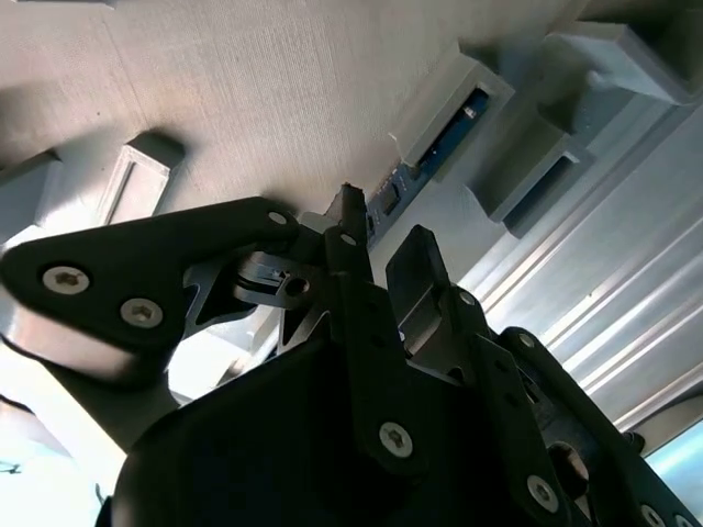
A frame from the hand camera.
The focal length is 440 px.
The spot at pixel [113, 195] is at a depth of 15.4 centimeters.
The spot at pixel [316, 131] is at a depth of 15.4 centimeters.
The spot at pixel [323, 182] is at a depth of 16.4 centimeters.
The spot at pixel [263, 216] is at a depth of 11.3 centimeters.
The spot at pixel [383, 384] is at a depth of 7.6 centimeters.
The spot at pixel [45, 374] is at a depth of 6.7 centimeters.
